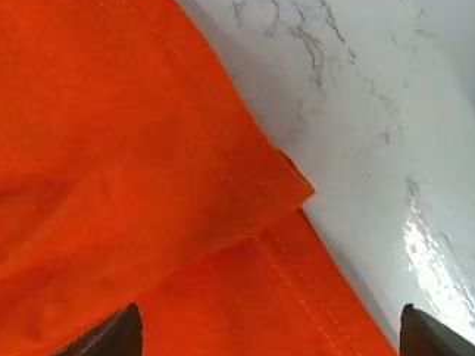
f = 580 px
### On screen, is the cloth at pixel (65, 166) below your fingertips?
No.

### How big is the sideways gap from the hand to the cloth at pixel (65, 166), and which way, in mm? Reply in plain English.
To be in line with the cloth, the fingertips should slide 69mm to the left.

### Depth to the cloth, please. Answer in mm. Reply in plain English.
The cloth appears at a camera distance of 195mm.

